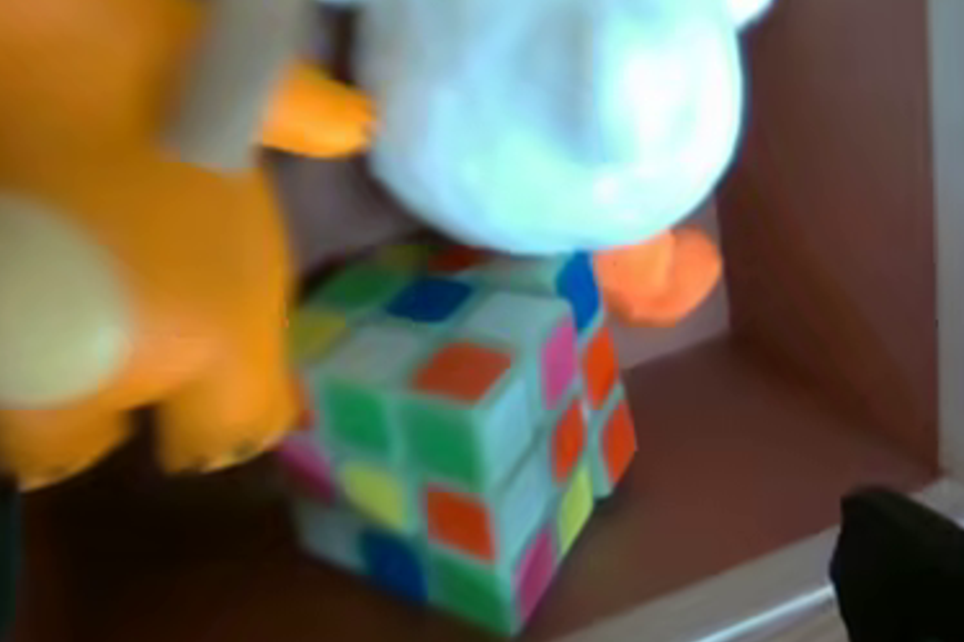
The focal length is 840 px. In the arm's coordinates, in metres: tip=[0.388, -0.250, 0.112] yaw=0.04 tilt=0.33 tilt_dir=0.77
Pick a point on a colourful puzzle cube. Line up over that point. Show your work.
Colourful puzzle cube: at (454, 457)
Where the gripper would land: (308, 241)
Offset right in the image: about 0.018 m
Offset up in the image: about -0.022 m
Image right, in the arm's axes = (cos(yaw), sin(yaw)) = (cos(0.04), sin(0.04)) = (0.999, 0.040)
Image up, in the arm's axes = (-sin(yaw), cos(yaw)) = (-0.040, 0.999)
Move = offset right * image right + offset up * image up = 0.018 * (0.999, 0.040) + (-0.022) * (-0.040, 0.999) = (0.019, -0.021) m
Goal = tip + move = (0.388, -0.250) + (0.019, -0.021) = (0.407, -0.271) m
Length of the move = sqrt(0.019^2 + (-0.021)^2) = 0.028 m
Lined up to begin with (within 0.02 m)? 0.028 >= 0.02, so no
